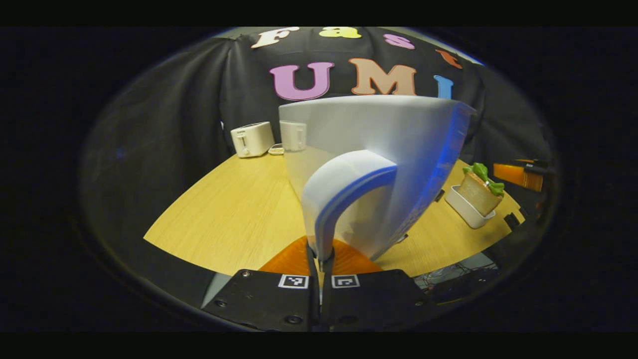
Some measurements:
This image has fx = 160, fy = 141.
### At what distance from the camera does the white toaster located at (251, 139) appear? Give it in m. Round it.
Estimated at 0.58 meters.

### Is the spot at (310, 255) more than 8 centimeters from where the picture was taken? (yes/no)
Yes.

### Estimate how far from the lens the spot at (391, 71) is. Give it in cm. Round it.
Estimated at 53 centimeters.

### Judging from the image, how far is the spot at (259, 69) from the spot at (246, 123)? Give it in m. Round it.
It comes to 0.34 meters.

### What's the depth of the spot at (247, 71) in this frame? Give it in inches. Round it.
Looks like 22 inches.

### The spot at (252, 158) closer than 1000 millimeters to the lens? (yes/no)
Yes.

